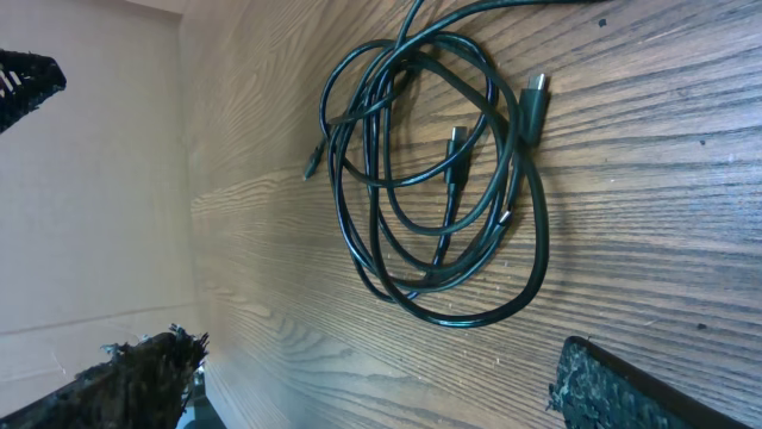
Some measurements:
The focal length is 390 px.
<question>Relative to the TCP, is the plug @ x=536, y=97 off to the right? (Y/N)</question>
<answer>Y</answer>
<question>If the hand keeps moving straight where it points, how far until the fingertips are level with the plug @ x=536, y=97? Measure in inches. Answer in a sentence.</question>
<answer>The forward offset of the plug @ x=536, y=97 from the gripper's fingertips along the gripper's pointing direction is 3.9in.</answer>
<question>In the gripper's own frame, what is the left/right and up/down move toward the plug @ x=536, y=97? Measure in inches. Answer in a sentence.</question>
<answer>Aligning the claw with the plug @ x=536, y=97 in gripper coordinates takes 2.6in right and 1.9in up.</answer>
